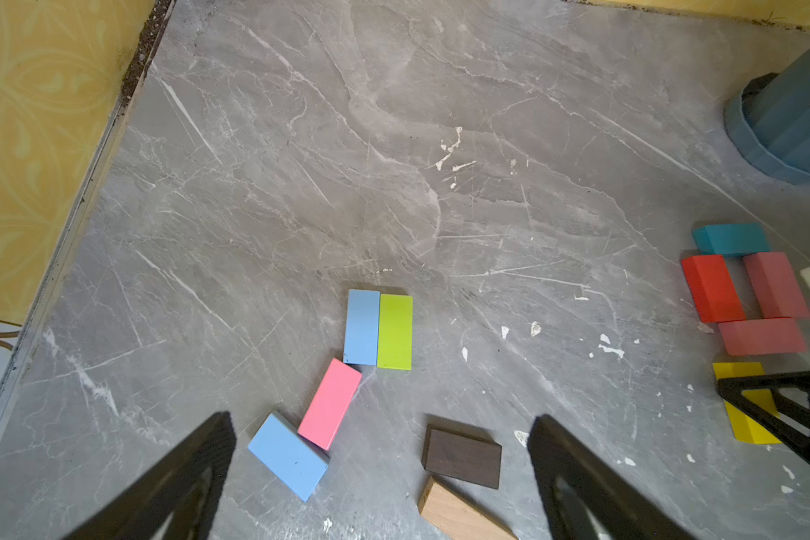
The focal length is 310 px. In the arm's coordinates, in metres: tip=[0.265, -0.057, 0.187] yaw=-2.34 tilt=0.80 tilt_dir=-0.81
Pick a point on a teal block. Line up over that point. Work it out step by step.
Teal block: pixel (730, 238)
Where the gripper would land: (365, 391)
Error right in the image ≈ 0.366 m
Error up in the image ≈ 0.135 m
Image right, in the arm's axes = (cos(yaw), sin(yaw)) = (cos(-2.34), sin(-2.34)) = (-0.696, -0.718)
Image up, in the arm's axes = (-sin(yaw), cos(yaw)) = (0.718, -0.696)
Move = error right × image right + error up × image up = 0.366 × (-0.696, -0.718) + 0.135 × (0.718, -0.696) = (-0.158, -0.357) m
Target = tip + move = (0.265, -0.057) + (-0.158, -0.357) = (0.107, -0.414) m
Length of the move = √((-0.158)² + (-0.357)²) = 0.390 m
Lined up before moving (within 0.02 m)? 0.390 ≥ 0.02, so no
